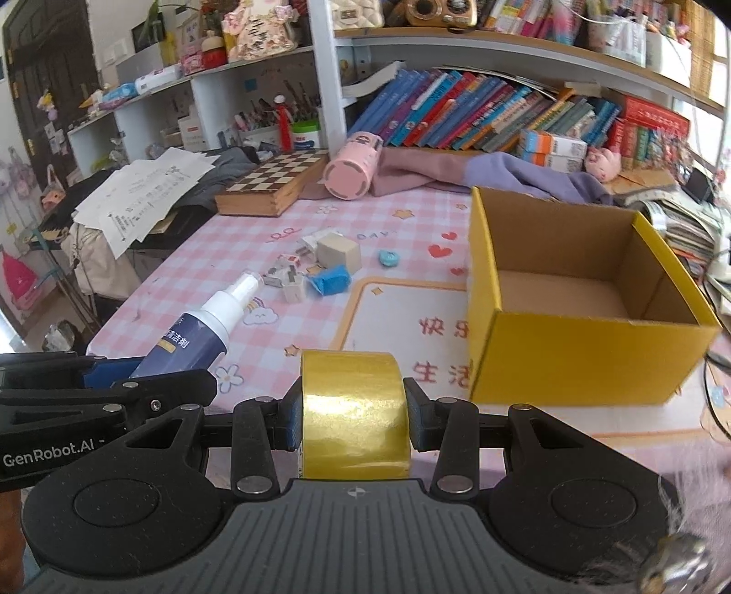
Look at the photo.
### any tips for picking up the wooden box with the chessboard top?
Keep it level and support it from underneath so it doesn't swing open or spill anything inside.

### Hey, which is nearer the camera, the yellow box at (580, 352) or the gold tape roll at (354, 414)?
It's the gold tape roll.

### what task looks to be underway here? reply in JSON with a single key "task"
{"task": "holding a shiny gold object in the gripper over a table, possibly to move it into the open box"}

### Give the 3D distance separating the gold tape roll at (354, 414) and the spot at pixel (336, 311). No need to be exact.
292 mm or so.

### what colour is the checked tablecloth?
The checked tablecloth is pink and white.

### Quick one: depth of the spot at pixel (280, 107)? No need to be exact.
Roughly 695 mm from the viewpoint.

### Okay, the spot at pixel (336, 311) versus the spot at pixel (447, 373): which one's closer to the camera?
It looks like the spot at pixel (447, 373) is nearer.

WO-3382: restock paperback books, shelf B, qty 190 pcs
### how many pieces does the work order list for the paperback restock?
The work order lists 190 pcs.

